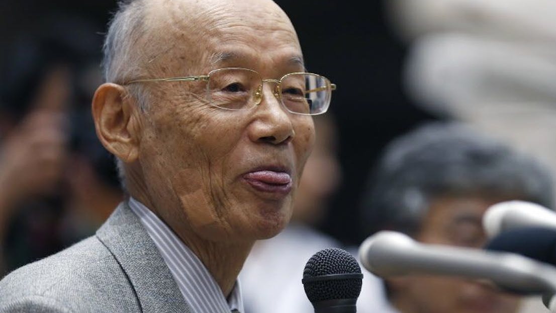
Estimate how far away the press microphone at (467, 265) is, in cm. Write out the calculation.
Edges: (360, 261), (542, 282)
True span parallel to the image plane ≈ 33.7 cm
Span in the image = √((542 − 360)² + (282 − 261)²) = 183 px
Focal length ≈ 2390 px
Distance from the camera = focal length × true span ÷ span in the image = 2390 × 33.7 ÷ 183 = 440.1 cm
